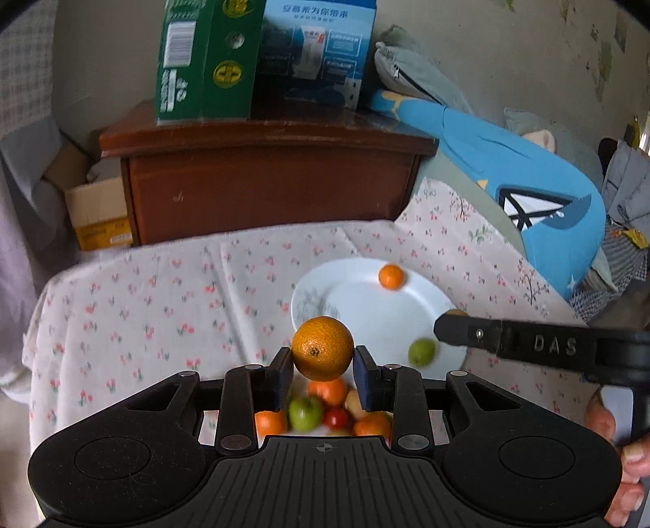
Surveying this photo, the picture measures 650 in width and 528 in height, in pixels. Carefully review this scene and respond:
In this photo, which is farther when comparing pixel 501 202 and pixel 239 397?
pixel 501 202

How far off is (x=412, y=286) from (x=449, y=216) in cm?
14.7

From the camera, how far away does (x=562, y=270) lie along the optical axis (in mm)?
297

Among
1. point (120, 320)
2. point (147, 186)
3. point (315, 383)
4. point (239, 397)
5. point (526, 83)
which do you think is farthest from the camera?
point (526, 83)

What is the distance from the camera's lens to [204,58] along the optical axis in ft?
0.81

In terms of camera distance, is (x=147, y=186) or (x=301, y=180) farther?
(x=301, y=180)

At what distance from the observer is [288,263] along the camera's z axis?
0.40 m

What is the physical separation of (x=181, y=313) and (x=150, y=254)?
117mm

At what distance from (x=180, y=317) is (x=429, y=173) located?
0.44 m

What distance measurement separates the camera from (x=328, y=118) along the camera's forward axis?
1.318ft

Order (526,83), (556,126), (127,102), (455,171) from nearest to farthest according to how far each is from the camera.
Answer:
(455,171)
(127,102)
(526,83)
(556,126)

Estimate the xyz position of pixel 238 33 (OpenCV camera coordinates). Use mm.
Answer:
(-96, -271, 240)

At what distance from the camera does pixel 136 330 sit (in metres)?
0.27

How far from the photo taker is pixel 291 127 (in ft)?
1.12

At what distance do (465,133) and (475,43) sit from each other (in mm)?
733

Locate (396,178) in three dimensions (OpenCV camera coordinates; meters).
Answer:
(0.118, -0.173, 0.483)

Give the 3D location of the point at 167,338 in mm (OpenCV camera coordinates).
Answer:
(-162, 59, 275)

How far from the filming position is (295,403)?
0.735 feet

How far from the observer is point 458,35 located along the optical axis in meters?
0.68

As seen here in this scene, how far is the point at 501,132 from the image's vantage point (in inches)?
13.66

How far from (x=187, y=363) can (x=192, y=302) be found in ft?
0.27

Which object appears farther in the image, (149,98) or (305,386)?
(149,98)

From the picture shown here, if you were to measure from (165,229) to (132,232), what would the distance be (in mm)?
52
